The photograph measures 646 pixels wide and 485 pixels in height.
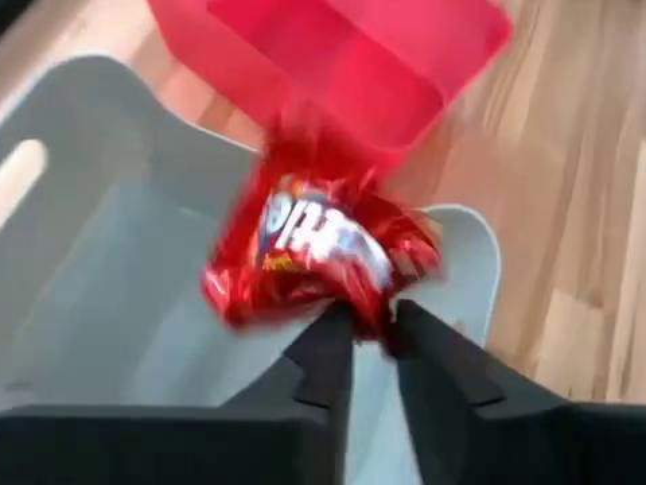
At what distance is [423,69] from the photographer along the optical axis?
29.4 centimetres

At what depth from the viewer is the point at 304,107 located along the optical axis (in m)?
0.209

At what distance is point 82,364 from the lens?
21.0cm

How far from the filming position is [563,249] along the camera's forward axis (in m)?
0.271

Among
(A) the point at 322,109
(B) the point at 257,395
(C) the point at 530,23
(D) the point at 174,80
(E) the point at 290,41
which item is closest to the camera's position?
(B) the point at 257,395

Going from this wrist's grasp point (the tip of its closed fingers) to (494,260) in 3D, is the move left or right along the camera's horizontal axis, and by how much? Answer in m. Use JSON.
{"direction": "right", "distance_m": 0.054}

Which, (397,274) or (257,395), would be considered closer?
(257,395)

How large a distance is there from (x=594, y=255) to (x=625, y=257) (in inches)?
0.90

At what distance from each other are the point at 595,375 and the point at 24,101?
1.021 feet

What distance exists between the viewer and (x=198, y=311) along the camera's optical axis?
22.5cm

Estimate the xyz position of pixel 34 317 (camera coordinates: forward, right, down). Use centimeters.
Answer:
(20.8, -13.6, 3.5)

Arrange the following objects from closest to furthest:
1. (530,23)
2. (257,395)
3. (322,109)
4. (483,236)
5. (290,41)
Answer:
1. (257,395)
2. (483,236)
3. (322,109)
4. (290,41)
5. (530,23)

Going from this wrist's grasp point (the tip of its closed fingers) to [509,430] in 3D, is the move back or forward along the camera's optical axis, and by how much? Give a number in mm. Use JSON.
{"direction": "back", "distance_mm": 58}

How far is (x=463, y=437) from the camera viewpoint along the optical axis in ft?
0.208

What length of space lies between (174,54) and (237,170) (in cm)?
10.8

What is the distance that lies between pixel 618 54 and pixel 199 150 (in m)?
0.338

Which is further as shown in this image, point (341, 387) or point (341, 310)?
point (341, 310)

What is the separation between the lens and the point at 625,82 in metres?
0.329

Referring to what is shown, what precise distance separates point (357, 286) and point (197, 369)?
150mm

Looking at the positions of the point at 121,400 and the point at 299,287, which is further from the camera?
the point at 121,400

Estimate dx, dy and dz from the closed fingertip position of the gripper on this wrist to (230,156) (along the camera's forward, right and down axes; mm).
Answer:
(97, -57, -60)

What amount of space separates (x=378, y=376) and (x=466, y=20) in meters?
0.208

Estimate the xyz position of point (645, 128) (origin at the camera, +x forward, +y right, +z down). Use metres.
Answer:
(0.316, 0.242, -0.085)

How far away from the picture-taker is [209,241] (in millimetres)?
238

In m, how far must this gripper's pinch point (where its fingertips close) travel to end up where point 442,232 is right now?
0.089

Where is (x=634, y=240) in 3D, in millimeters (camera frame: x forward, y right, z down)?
(282, 208, -1)

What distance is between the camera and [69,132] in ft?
0.621
